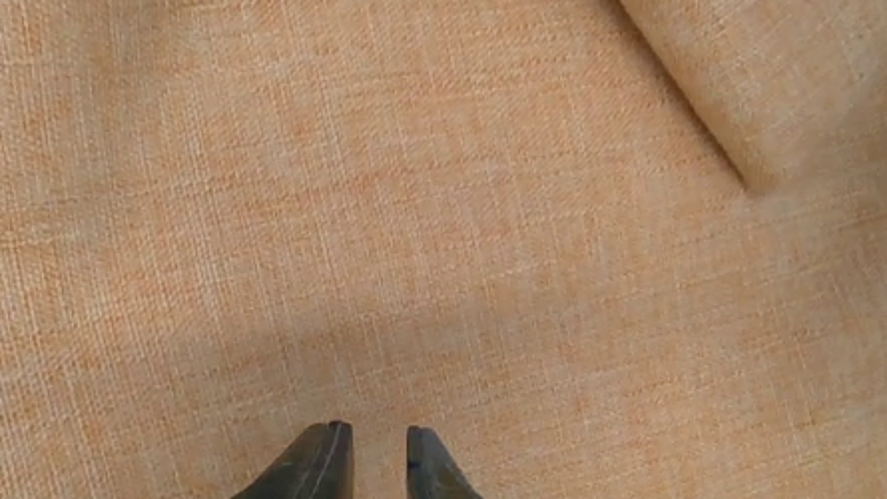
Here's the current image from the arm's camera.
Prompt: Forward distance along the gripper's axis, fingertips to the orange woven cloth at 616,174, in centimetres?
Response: Counting only the direction the gripper points, the orange woven cloth at 616,174 is ahead of the jaw tips by 12.8 centimetres.

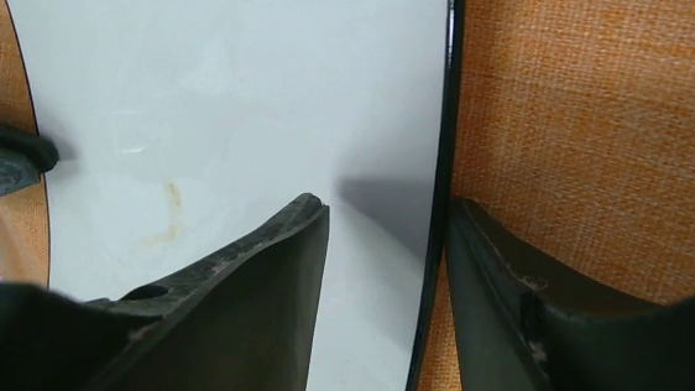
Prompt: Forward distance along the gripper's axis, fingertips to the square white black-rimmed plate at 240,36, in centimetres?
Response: Counting only the direction the gripper points, the square white black-rimmed plate at 240,36 is ahead of the jaw tips by 5.6 centimetres.

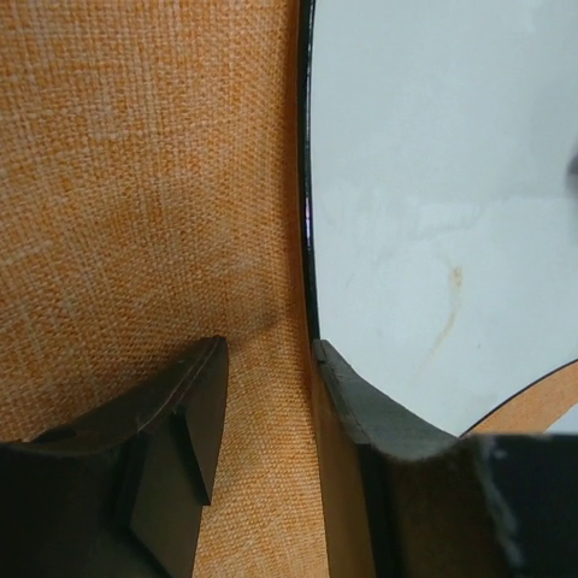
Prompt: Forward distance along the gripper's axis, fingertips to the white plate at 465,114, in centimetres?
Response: Counting only the direction the gripper points, the white plate at 465,114 is ahead of the jaw tips by 8.5 centimetres.

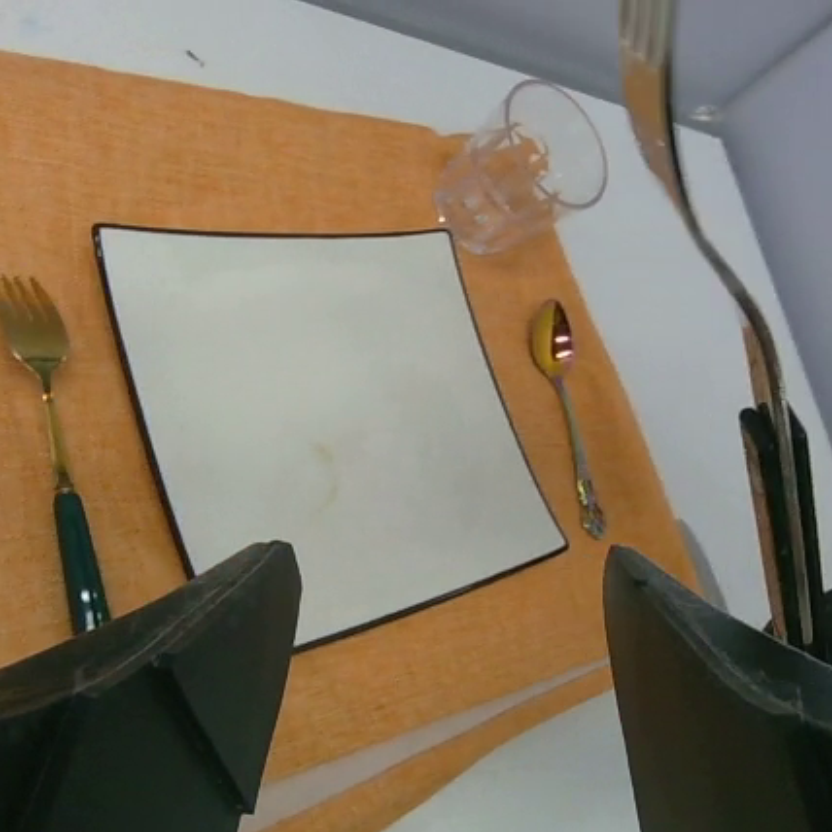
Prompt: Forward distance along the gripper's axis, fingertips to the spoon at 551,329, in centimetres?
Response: Counting only the direction the gripper points, the spoon at 551,329 is ahead of the jaw tips by 31.9 centimetres.

